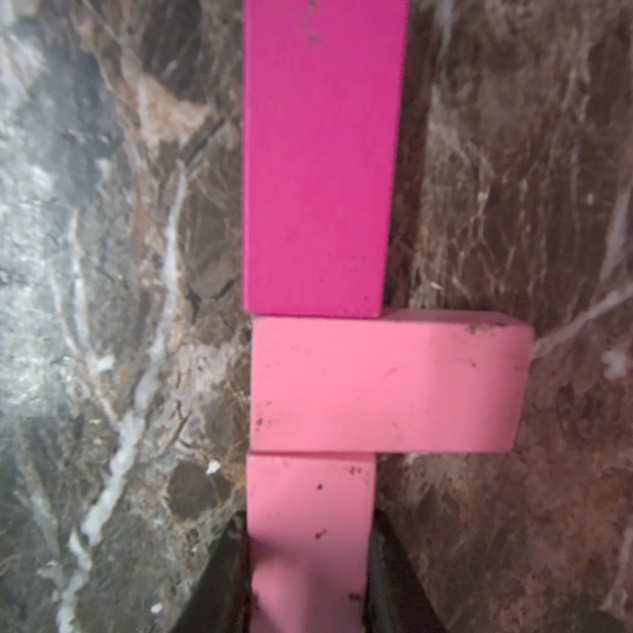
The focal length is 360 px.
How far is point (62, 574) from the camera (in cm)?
9.9
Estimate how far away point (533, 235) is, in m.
0.087
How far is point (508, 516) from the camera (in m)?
0.105
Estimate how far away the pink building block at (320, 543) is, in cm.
8.2
